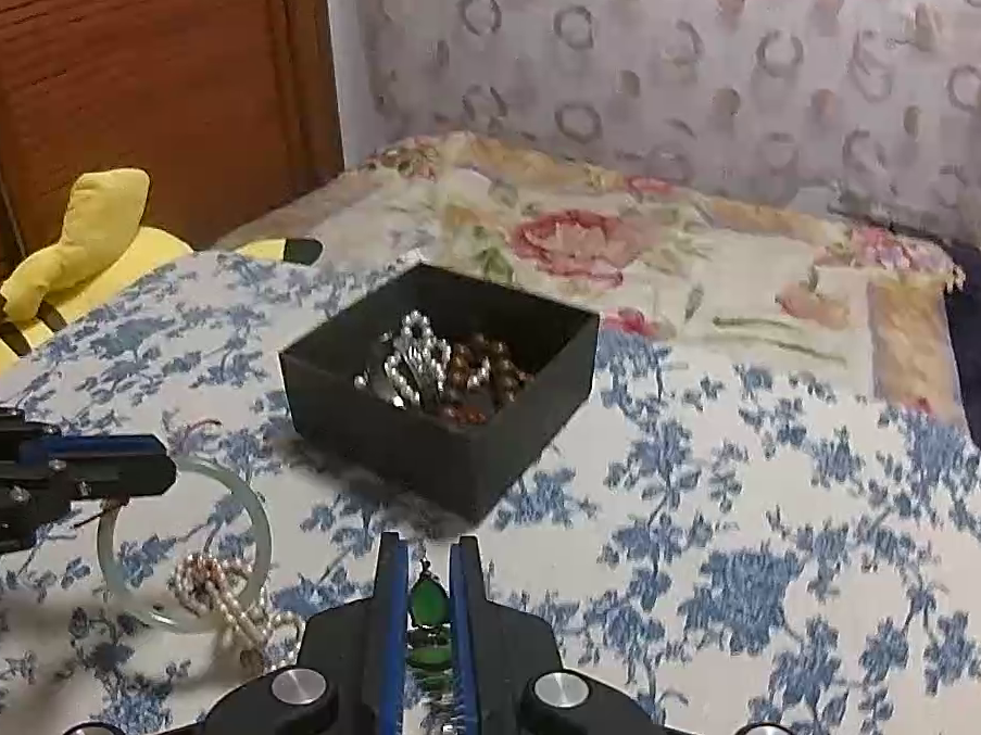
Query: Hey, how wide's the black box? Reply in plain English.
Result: I'd estimate 14.6 centimetres.
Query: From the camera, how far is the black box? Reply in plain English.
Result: I'd say 30.7 centimetres.
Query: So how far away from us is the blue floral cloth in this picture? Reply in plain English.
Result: It's roughly 30.0 centimetres from the lens.
